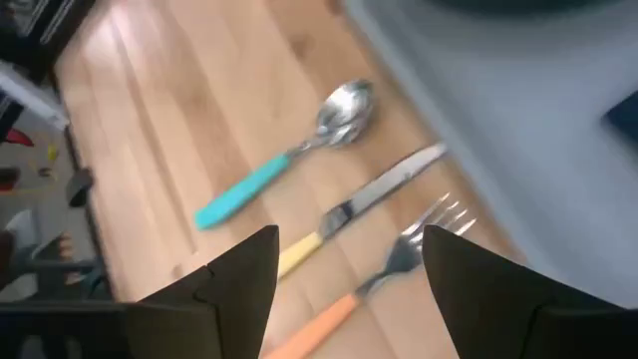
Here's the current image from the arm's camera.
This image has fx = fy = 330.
**Work out how far the spoon at (344, 114) is from the camera's viewpoint. [inches]**
9.0 in

**Which way is the fork at (404, 258) from the hand, and how far along each of the hand's axes? [inches]**
Right 1.8 in / down 2.7 in / forward 3.4 in

**Given the gripper's current pointing direction, how far ahead of the fingertips is the knife at (411, 166)? [inches]**
4.4 in

**Can you confirm the jaws are lined up with the spoon at (344, 114) to within 2 in? (yes/no)**
Yes

**How much lateral travel brings the tool tip in line with the knife at (411, 166)? [inches]**
Right 2.0 in

